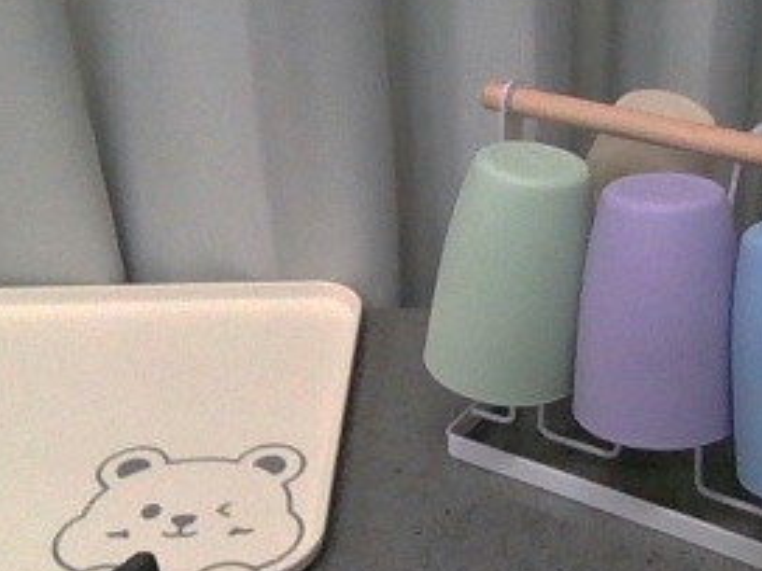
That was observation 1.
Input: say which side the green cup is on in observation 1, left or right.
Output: Right
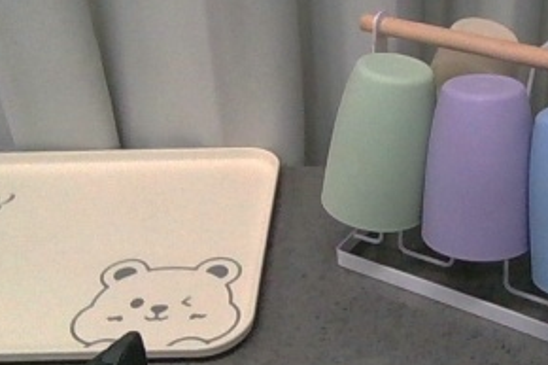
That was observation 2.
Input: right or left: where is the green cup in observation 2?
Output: Right
